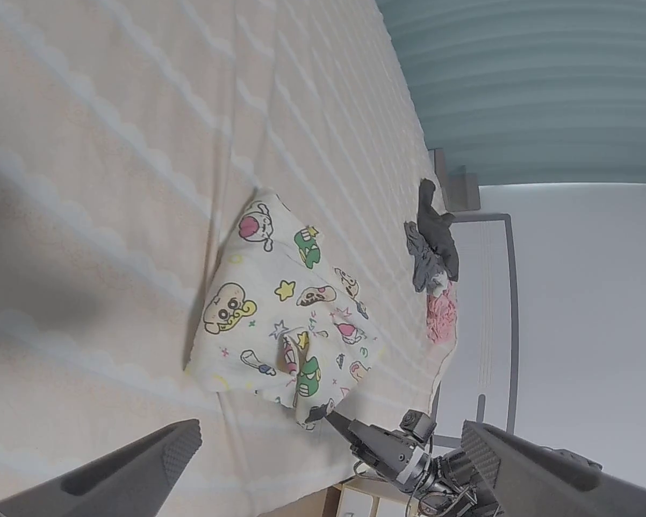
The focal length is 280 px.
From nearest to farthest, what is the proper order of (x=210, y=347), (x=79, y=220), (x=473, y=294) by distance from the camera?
(x=79, y=220), (x=210, y=347), (x=473, y=294)

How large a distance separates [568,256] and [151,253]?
2.019m

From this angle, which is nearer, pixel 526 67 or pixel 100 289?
pixel 100 289

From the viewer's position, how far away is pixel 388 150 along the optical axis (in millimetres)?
774

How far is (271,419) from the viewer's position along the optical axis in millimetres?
290

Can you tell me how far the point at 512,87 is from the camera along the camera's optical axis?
3.936ft

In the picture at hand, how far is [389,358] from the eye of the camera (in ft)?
2.229

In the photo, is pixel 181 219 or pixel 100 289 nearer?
pixel 100 289

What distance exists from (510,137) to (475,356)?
4.475 feet

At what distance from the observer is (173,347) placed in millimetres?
203

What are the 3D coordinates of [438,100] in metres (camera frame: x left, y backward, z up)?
(-0.655, -1.443, 0.930)

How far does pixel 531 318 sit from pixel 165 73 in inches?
70.25

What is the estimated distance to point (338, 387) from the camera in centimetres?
34.4

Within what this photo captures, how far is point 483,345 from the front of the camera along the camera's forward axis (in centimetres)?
135.4

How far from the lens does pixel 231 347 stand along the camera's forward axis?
219 mm

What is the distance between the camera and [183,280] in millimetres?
221

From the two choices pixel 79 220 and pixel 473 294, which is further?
pixel 473 294

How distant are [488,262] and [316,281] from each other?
1.646 meters

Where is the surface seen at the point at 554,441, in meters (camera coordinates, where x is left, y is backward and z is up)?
(-1.180, -0.953, -0.897)

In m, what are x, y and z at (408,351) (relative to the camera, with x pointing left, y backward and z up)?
(-0.278, -0.845, -0.296)

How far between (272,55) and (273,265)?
11.37 inches

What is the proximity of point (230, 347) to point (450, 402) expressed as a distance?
1.479 meters

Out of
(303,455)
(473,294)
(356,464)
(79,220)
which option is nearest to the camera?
(79,220)
